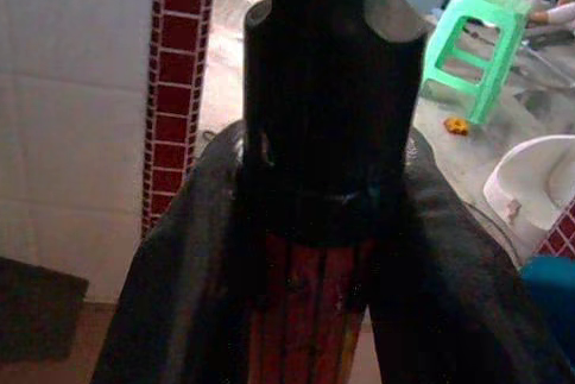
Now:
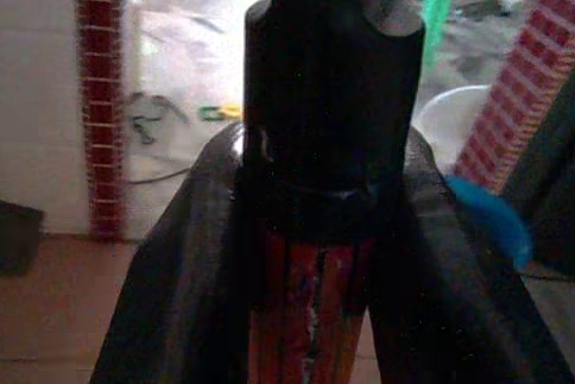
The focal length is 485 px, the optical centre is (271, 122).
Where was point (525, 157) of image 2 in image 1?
out of view
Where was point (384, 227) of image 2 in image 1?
on the gripper
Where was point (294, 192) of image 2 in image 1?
on the gripper
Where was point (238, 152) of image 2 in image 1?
on the gripper
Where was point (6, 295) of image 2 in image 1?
out of view
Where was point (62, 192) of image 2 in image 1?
[111, 260]
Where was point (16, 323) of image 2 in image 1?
out of view
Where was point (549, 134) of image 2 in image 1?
out of view
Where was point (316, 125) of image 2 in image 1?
on the gripper
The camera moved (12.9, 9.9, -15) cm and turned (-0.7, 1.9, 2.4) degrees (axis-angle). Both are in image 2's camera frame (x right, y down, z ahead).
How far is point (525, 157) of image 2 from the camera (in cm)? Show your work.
Same point in image 1: out of view, so can't triangulate
Depth by eye ≈ 106.4 cm
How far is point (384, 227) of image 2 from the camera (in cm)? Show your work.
Same point in image 1: it moves with the camera, so can't triangulate
Depth by eye ≈ 6.9 cm
